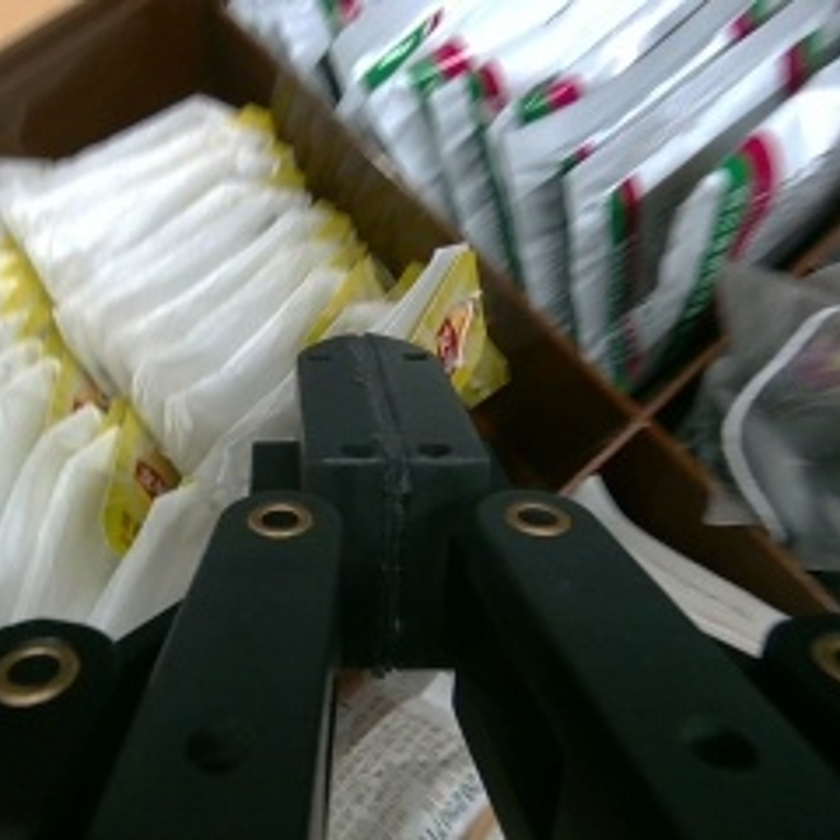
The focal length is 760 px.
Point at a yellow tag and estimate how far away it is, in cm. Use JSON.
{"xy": [145, 477], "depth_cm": 14.9}
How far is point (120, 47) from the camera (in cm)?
15.6
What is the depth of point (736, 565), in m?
0.13
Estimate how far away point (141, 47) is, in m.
0.16
